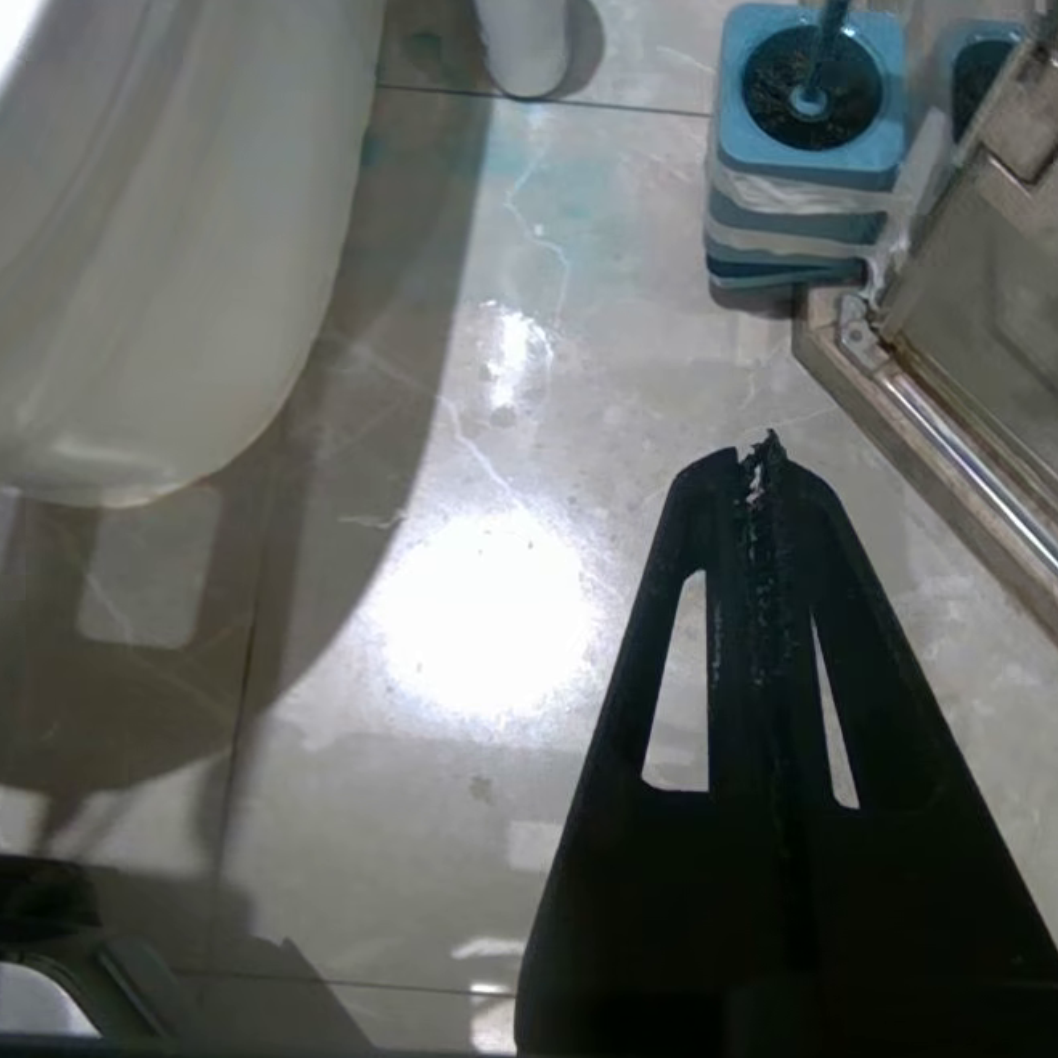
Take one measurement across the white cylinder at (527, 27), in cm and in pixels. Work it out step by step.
Physical size ≈ 5.5 cm
Opposite edges: (480, 29), (565, 27)
Apparent size = √((565 − 480)² + (29 − 27)²) = 85 px
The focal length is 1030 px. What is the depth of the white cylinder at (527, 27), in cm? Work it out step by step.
Distance = focal length × physical size / apparent size = 1030 × 5.5 / 85 = 66.6 cm
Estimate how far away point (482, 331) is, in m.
0.68
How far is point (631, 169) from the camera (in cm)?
70.6
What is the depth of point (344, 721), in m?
0.62
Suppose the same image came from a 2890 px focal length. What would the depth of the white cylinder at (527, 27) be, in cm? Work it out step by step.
Distance = focal length × physical size / apparent size = 2890 × 5.5 / 85 = 187.0 cm
